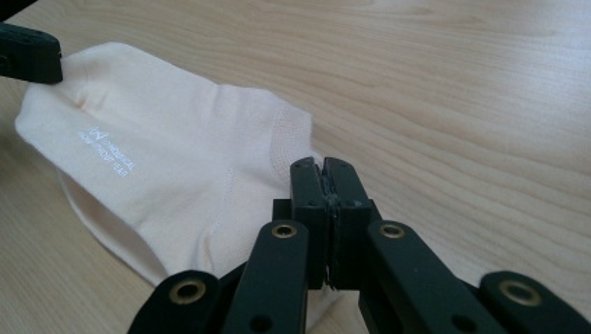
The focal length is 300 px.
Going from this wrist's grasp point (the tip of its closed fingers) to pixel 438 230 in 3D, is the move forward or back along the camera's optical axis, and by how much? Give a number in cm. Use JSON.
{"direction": "forward", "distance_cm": 3.7}

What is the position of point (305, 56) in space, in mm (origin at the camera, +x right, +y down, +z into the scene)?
(9, -88, 239)

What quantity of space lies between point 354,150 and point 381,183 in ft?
0.087

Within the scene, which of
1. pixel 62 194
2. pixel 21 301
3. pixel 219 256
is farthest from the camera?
pixel 62 194

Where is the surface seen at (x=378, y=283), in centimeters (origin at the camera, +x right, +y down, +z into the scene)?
(1.9, 2.7, 6.9)

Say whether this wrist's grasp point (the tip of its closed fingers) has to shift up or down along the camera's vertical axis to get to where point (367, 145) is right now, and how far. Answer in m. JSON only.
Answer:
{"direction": "up", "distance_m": 0.022}

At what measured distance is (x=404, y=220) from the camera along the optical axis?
15.5 centimetres

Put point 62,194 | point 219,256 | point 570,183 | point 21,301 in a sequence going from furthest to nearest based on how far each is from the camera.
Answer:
point 62,194, point 21,301, point 570,183, point 219,256

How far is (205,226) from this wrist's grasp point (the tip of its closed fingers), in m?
0.055

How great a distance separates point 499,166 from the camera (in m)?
0.161

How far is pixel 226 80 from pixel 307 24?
8.7 cm

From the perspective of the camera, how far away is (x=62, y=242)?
18.6 cm

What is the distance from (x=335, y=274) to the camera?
8.1cm

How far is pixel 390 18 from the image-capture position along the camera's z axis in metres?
0.244

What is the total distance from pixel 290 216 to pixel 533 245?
0.124 metres

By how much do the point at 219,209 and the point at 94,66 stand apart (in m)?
0.120

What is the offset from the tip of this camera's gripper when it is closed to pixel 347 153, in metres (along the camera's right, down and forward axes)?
(0.023, -0.017, 0.071)

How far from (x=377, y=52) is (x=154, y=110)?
16.1cm

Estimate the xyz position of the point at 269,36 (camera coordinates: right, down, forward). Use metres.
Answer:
(-0.021, -0.114, 0.262)

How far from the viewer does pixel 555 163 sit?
15.6cm

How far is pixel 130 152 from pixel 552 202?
8.45 inches

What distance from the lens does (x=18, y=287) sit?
6.88 inches

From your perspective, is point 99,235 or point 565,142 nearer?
point 565,142

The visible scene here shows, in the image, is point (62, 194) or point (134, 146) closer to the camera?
point (134, 146)

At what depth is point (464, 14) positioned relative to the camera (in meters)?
0.230

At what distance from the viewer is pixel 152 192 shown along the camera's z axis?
5.55 inches
